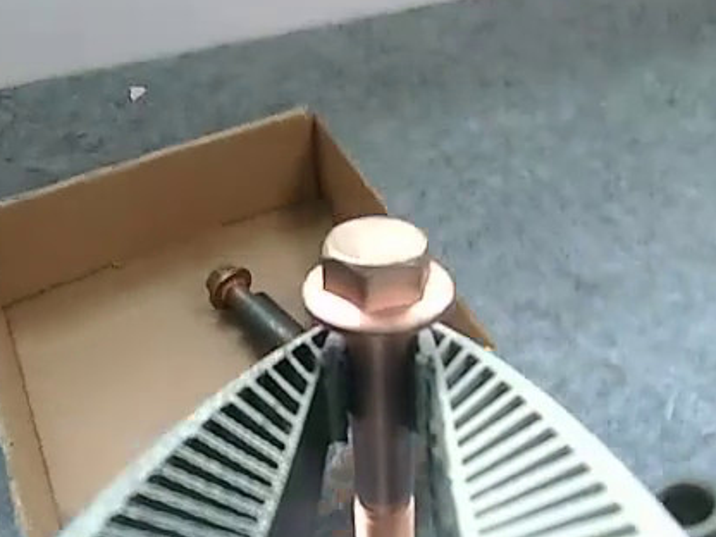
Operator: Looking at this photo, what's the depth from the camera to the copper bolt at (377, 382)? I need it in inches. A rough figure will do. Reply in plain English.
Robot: 5 inches from the camera.
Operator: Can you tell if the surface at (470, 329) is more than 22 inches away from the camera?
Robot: No.
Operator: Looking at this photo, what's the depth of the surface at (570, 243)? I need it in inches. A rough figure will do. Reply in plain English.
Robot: Somewhere near 14 inches.
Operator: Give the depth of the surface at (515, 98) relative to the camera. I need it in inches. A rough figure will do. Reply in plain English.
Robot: Maybe 17 inches.
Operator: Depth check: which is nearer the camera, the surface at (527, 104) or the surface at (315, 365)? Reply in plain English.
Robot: The surface at (315, 365) sits closer.
